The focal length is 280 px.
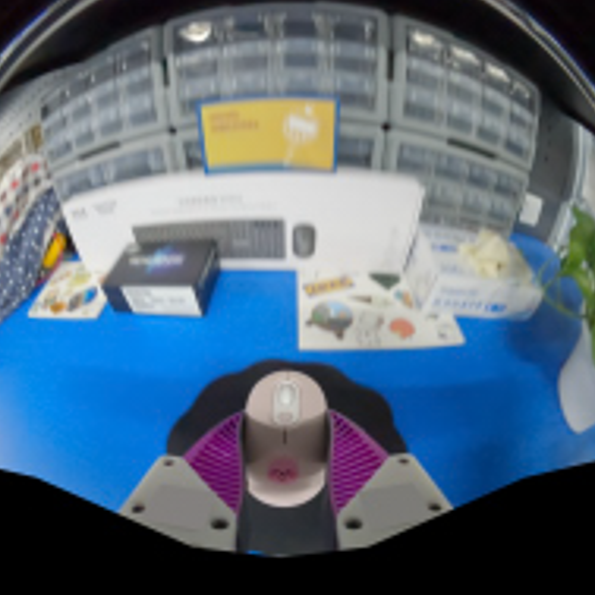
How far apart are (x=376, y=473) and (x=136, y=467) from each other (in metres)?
0.23

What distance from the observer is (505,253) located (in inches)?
11.97

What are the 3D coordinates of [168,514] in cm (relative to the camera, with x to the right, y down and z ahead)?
(-3.9, 6.8, 5.8)

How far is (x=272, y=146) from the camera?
270 mm

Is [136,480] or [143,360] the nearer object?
[136,480]

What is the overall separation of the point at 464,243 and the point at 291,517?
38.0cm

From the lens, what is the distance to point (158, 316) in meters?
0.33

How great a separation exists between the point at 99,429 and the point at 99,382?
6.3 centimetres

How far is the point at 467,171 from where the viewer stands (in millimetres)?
327

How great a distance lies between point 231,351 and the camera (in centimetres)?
29.4

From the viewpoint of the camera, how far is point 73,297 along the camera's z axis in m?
0.35

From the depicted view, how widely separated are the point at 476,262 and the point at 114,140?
54.8cm

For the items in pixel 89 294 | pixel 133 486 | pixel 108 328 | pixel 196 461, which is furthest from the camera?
pixel 89 294

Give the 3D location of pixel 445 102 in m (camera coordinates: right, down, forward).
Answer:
(0.207, -0.267, 0.256)

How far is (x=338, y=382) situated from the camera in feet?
0.87

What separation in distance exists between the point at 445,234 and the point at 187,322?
1.226ft

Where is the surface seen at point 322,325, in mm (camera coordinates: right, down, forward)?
(30, 33, 322)

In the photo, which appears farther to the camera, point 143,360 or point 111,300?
point 111,300

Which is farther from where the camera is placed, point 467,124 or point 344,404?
point 467,124

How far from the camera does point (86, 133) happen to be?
0.924 feet

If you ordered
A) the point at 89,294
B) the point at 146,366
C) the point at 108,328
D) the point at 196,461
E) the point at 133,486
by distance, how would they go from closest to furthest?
the point at 196,461 < the point at 133,486 < the point at 146,366 < the point at 108,328 < the point at 89,294

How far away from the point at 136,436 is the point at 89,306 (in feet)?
0.78

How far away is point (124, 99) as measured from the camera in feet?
0.84
